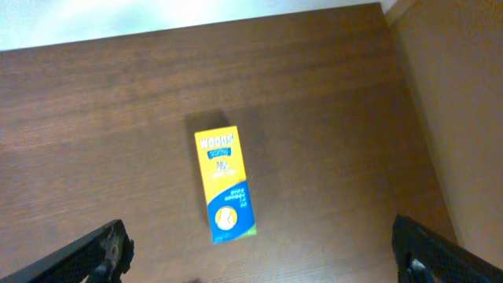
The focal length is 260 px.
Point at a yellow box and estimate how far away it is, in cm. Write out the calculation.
Pixel: (217, 141)
Edge pixels: (214, 129), (235, 238)
Size in the image = √((235 - 214)² + (238 - 129)²) = 111 px
True size ≈ 14.2 cm
Distance from the camera = focal length × true size / size in the image = 260 × 14.2 / 111 = 33.3 cm
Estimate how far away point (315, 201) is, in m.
0.38
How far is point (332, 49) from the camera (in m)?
0.44
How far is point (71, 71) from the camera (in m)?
0.38
